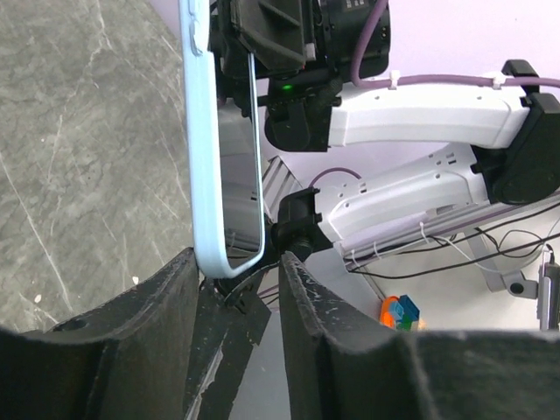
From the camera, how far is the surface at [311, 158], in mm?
812 millimetres

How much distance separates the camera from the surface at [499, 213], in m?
0.743 metres

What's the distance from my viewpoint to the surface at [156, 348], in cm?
7.6 centimetres

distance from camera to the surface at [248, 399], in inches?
18.7 inches

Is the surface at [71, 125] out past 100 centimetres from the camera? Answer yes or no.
no

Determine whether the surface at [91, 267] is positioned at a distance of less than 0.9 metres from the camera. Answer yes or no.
yes

